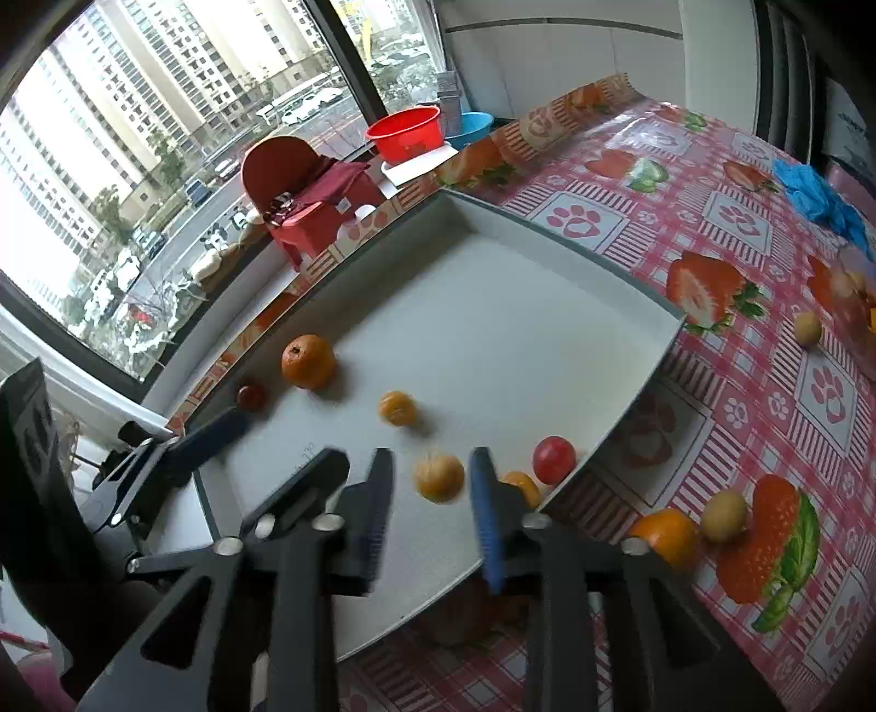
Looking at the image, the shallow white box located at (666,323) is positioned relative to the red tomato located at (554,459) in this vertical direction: up.
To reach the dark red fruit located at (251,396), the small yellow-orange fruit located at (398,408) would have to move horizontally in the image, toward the left.
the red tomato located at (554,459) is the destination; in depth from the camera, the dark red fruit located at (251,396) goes closer
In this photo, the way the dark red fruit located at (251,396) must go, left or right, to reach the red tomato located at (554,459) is right.
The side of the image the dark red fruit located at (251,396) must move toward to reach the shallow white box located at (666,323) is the right.
